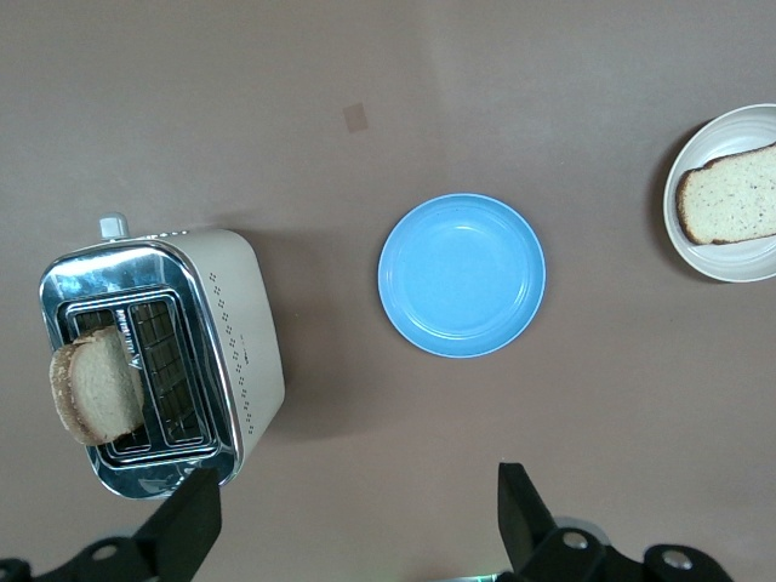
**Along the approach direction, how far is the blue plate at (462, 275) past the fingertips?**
0.419 metres

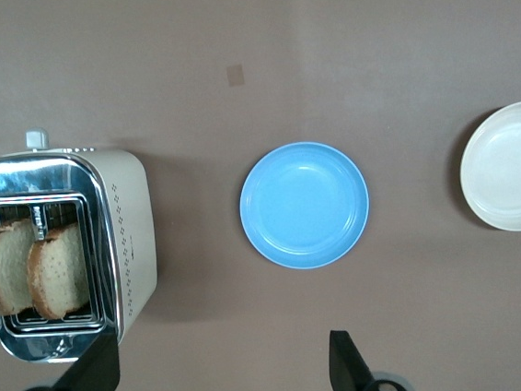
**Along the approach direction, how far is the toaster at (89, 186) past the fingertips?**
0.227 metres

